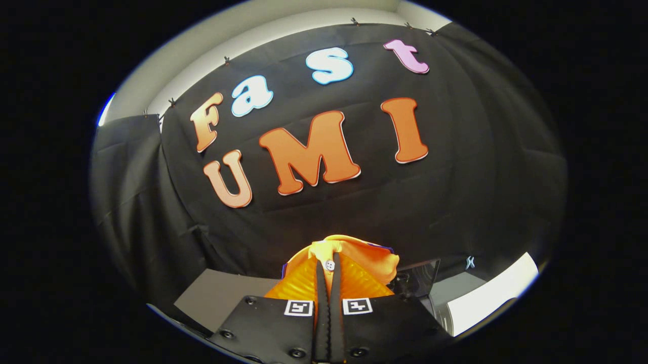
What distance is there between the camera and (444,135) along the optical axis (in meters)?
0.599

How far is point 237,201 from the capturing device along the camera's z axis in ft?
2.577

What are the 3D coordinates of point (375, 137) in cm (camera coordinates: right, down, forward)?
(19.8, -22.5, 64.0)

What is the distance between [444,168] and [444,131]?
0.683 feet

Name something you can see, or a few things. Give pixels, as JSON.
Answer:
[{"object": "small clip", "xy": [470, 262]}, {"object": "orange garment", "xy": [362, 263]}]

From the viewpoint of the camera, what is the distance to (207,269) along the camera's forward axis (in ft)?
1.517

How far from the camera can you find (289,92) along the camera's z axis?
613mm

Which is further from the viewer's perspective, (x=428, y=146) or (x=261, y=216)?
(x=261, y=216)

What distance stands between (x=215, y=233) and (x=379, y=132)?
3.968ft

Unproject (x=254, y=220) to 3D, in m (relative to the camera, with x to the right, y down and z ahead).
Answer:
(-0.401, 0.223, 0.806)

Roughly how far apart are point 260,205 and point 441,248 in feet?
3.703

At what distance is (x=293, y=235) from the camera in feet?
2.647

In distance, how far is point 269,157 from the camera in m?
0.696

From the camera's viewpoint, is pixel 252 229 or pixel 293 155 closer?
pixel 293 155

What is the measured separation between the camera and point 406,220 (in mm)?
732

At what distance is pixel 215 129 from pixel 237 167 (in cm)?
29.8

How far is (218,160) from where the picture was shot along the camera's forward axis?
28.61 inches
